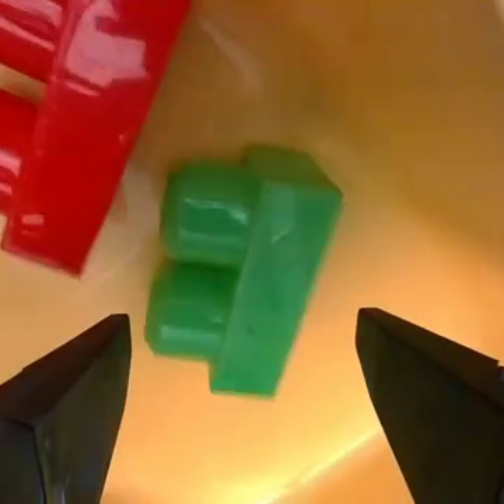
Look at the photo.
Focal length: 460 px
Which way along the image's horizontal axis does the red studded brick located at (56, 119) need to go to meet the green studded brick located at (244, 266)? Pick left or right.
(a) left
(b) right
(b)
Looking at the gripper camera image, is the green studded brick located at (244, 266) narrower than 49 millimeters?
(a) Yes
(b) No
(a)
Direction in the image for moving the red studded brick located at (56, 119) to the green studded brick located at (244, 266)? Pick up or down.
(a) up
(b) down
(b)
